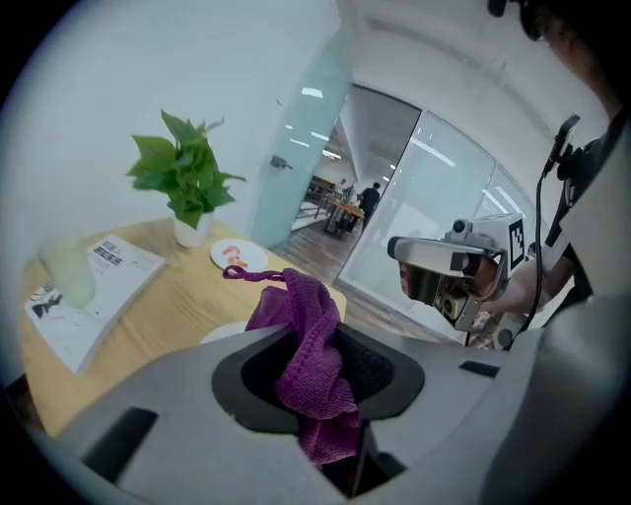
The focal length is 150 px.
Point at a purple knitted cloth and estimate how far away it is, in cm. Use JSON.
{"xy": [314, 313], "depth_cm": 9.6}
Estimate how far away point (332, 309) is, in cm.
10.3
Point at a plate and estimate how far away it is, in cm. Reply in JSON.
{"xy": [229, 252], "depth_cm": 36.9}
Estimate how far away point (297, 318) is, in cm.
9.4
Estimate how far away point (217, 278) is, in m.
0.288
